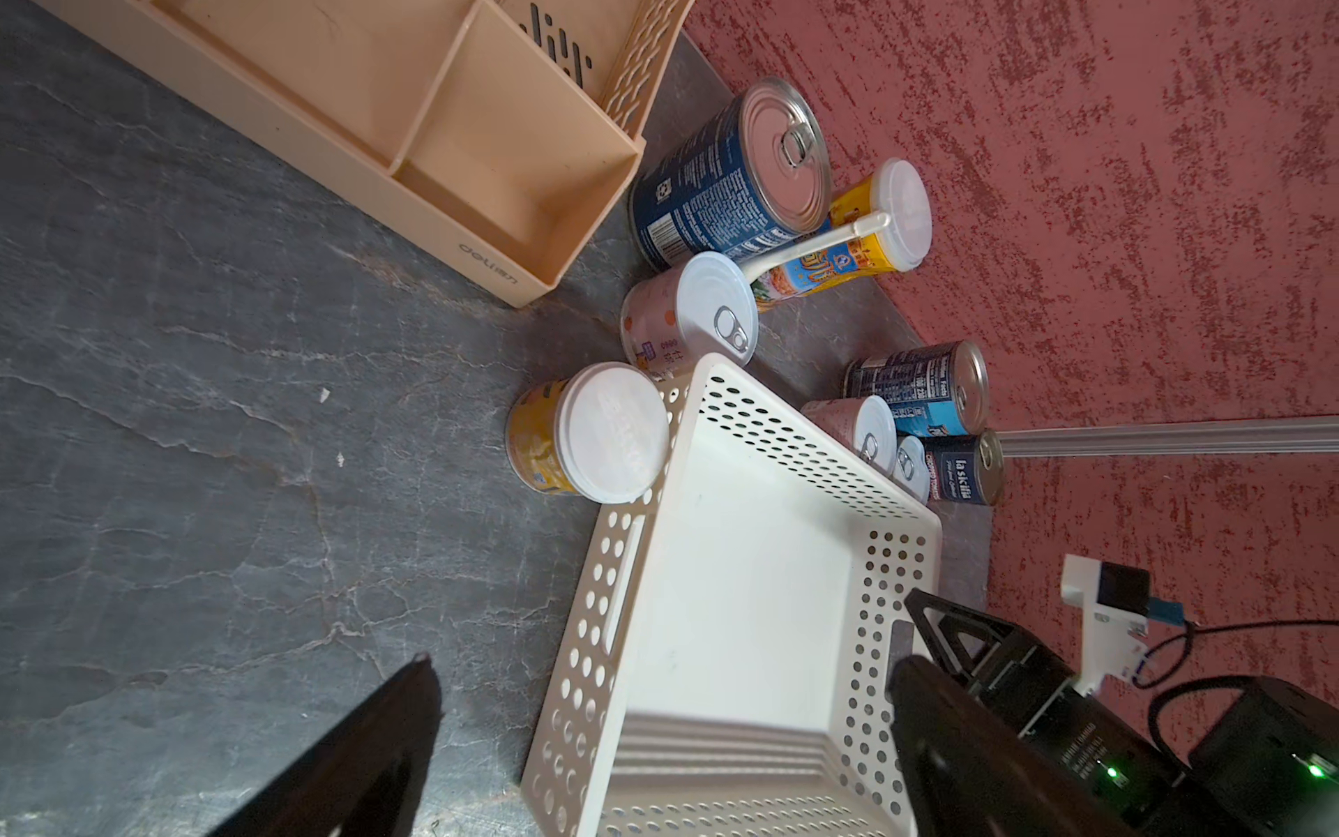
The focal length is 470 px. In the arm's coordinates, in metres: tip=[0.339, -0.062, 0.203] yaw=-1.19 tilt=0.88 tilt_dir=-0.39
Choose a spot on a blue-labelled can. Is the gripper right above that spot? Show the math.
Blue-labelled can: pixel (736, 193)
Going straight down, the gripper lands at: (423, 557)
Error right in the image ≈ 0.133 m
Error up in the image ≈ 0.190 m
Image right, in the arm's axes = (cos(yaw), sin(yaw)) = (cos(-1.19), sin(-1.19)) = (0.372, -0.928)
Image up, in the arm's axes = (-sin(yaw), cos(yaw)) = (0.928, 0.372)
Move = error right · image right + error up · image up = 0.133 · (0.372, -0.928) + 0.190 · (0.928, 0.372) = (0.226, -0.053) m
New position = tip + move = (0.339, -0.062) + (0.226, -0.053) = (0.565, -0.115) m
Distance to move = √(0.226² + (-0.053)²) = 0.232 m
Lined up (within 0.02 m)? 0.232 ≥ 0.02, so no
